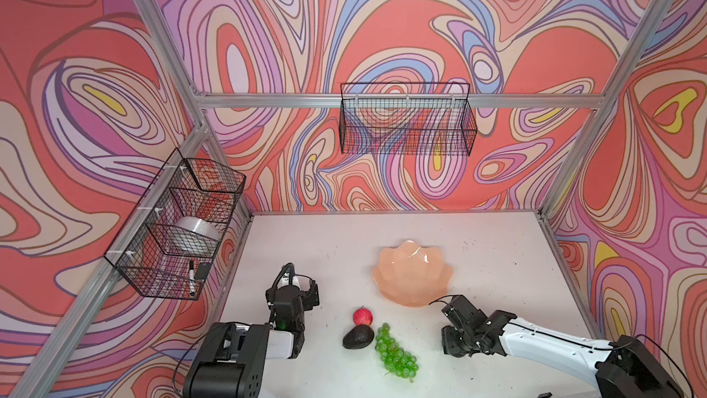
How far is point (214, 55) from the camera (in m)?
0.837
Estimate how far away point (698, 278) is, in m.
0.662
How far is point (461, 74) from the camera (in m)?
0.901
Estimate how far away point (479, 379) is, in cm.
83.4
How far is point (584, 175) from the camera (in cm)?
105.3
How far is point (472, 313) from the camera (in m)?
0.696
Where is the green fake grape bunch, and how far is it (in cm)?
(402, 363), 82.2 cm
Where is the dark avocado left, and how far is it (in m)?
(359, 336), 0.854 m
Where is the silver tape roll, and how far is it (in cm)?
(210, 230), 75.3 cm
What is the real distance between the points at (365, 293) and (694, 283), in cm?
80.8
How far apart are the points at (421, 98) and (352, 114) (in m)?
0.226
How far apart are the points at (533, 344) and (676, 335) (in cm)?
44.0
